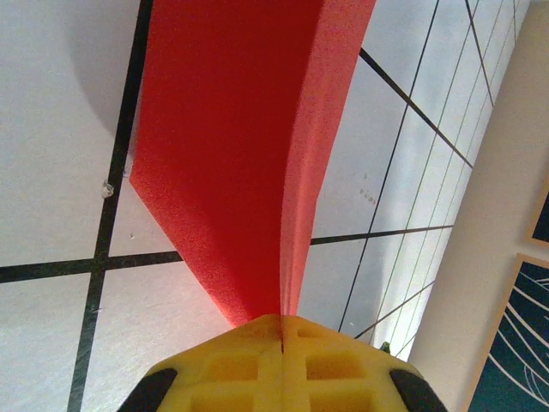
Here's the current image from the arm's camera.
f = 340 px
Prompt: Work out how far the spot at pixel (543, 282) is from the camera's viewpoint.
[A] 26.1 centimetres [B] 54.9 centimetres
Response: B

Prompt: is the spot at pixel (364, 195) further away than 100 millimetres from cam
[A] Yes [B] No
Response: A

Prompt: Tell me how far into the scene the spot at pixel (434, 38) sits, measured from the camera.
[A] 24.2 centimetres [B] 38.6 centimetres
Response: A

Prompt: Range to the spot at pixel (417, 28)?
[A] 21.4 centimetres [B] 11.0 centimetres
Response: A

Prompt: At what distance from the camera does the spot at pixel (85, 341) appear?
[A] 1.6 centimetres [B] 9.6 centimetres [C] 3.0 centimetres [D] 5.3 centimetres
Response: B

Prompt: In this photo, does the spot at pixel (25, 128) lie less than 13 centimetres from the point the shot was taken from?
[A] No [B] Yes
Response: B

